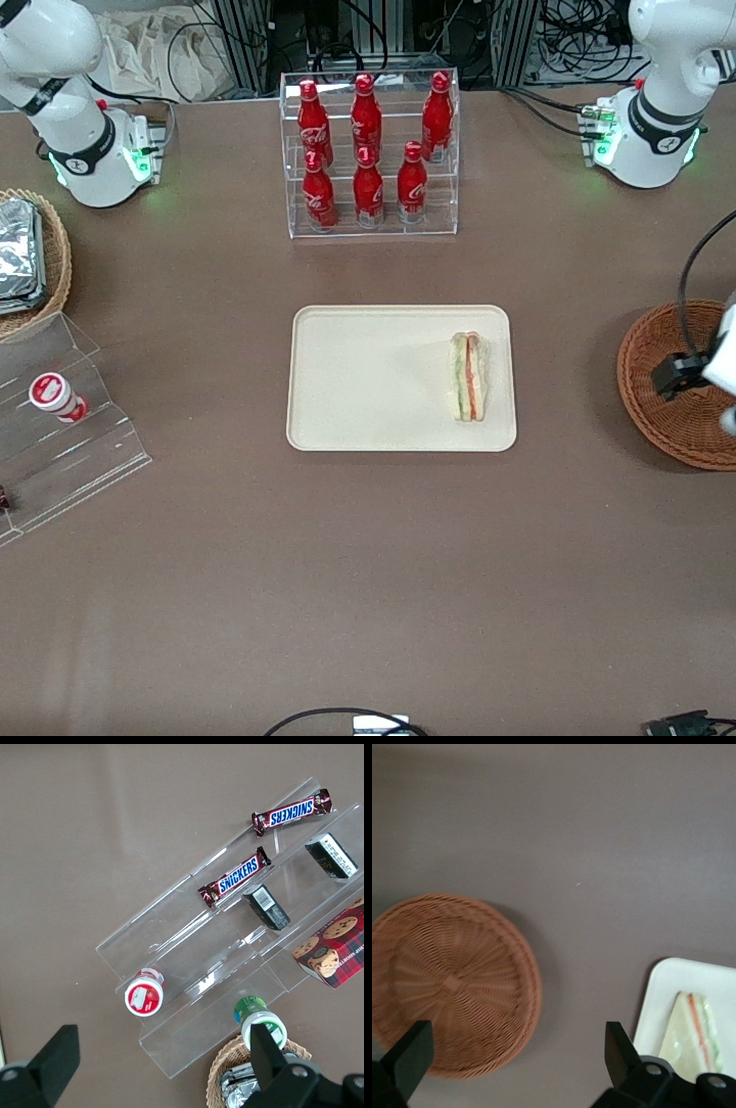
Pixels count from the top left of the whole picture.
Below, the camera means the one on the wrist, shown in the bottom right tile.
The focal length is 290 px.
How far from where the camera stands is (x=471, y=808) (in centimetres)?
44.8

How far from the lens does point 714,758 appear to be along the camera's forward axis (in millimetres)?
428

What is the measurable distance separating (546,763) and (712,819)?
0.257 metres

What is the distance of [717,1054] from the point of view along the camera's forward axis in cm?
48.9

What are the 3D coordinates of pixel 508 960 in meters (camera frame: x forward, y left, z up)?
(0.465, 0.073, -0.055)

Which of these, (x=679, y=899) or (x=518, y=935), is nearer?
(x=518, y=935)

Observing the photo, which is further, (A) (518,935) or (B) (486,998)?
(B) (486,998)

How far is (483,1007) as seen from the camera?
0.478 metres

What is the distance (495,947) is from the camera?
46.2 centimetres

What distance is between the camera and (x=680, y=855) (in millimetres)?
448

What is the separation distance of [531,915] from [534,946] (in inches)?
1.95

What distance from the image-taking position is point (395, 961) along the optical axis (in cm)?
47.4

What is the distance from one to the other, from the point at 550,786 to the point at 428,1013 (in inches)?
16.30

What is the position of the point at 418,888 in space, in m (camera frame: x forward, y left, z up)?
(0.468, 0.221, 0.061)

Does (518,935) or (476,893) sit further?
(476,893)

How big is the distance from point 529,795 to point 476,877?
14.9 centimetres

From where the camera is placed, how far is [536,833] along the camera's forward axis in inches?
17.72
